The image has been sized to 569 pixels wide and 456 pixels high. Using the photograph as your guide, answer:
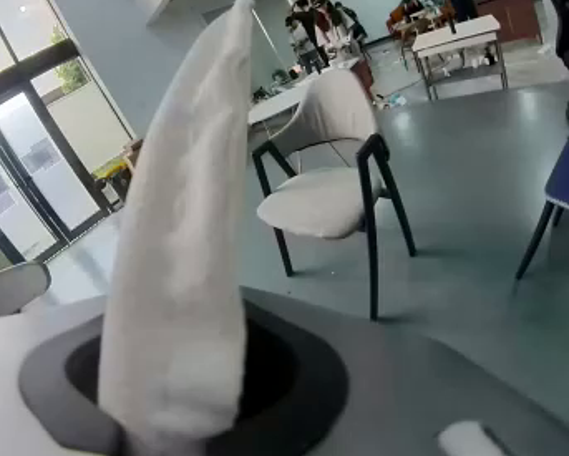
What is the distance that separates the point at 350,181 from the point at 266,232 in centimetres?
82.7

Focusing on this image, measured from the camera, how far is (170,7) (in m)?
2.888

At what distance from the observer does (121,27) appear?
2423mm

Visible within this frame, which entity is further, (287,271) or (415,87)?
(415,87)

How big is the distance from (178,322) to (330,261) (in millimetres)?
1250

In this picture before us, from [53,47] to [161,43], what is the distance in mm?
1777

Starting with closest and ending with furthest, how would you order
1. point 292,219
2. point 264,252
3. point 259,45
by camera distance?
point 292,219, point 264,252, point 259,45

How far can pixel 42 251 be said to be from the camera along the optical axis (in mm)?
2625

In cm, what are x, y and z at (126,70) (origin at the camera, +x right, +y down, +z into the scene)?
(-223.5, -230.2, 269.8)

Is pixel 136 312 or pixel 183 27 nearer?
pixel 136 312

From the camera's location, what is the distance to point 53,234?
269.7 cm

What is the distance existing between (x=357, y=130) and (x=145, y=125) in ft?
11.259

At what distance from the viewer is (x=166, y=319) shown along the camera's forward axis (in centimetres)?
7.5

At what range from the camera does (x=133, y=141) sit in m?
2.962

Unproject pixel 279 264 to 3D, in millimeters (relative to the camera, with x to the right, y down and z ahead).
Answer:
(-23, 193, 1396)

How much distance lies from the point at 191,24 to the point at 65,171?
11.245ft

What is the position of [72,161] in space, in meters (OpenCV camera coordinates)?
(-3.035, -0.833, 2.685)

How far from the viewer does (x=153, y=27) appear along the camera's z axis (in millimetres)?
2791

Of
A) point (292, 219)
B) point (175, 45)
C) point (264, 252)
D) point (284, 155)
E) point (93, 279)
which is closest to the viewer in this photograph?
point (292, 219)

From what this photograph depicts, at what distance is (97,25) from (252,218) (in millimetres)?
3683

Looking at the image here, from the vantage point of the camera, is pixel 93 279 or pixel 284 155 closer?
pixel 284 155

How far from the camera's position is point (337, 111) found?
3.092ft

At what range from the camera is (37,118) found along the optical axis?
2133mm
